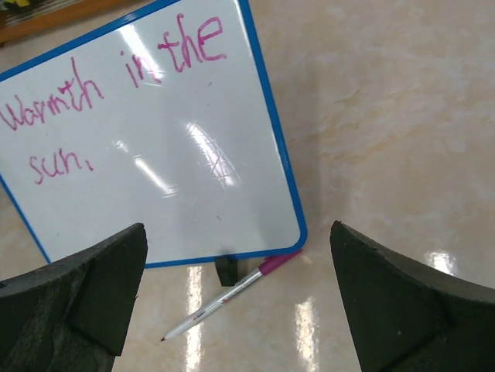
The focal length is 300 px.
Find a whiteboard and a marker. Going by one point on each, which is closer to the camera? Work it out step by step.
Whiteboard: at (143, 122), depth ≈ 24.3 cm
Marker: at (272, 263), depth ≈ 27.7 cm
Compare the depths: 24.3 < 27.7
Answer: whiteboard
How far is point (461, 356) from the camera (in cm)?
6.3
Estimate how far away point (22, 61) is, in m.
0.52
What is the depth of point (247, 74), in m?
0.21
